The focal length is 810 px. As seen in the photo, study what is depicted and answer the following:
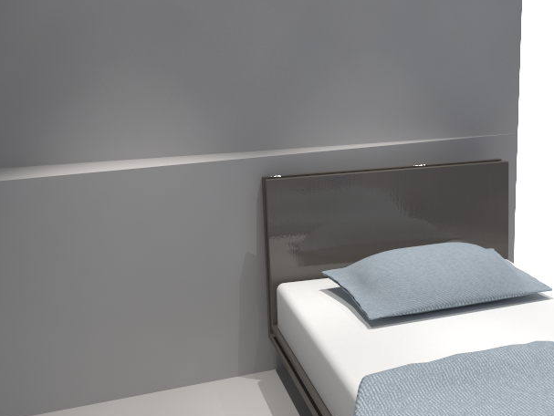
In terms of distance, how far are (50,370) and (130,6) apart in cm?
140

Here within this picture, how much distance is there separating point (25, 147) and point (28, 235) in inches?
14.6

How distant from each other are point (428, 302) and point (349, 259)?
1.85 feet

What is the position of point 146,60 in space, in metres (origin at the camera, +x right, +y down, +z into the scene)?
(-0.50, -0.57, 3.11)

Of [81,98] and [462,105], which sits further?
[462,105]

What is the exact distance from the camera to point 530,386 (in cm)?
217

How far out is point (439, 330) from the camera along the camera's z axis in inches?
104

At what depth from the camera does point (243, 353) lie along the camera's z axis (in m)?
3.32

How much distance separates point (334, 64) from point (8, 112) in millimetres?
1280

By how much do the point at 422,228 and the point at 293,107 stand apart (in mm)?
721

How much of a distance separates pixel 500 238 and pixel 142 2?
1737 millimetres

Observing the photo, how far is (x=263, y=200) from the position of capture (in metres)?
3.19

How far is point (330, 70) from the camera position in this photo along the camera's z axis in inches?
129

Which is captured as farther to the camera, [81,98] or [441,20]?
[441,20]

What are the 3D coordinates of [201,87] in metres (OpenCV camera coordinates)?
(-0.30, -0.48, 3.18)

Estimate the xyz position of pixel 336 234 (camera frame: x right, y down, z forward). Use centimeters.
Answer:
(24, 11, 321)

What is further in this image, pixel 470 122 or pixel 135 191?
pixel 470 122

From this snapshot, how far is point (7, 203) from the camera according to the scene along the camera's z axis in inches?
113

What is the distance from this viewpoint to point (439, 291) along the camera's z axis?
276cm

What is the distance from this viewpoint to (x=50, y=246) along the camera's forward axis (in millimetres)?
2966

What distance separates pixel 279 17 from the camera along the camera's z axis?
319 cm

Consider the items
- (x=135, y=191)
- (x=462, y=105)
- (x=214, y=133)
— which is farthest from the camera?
(x=462, y=105)

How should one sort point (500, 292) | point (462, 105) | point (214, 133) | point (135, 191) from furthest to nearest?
point (462, 105)
point (214, 133)
point (135, 191)
point (500, 292)
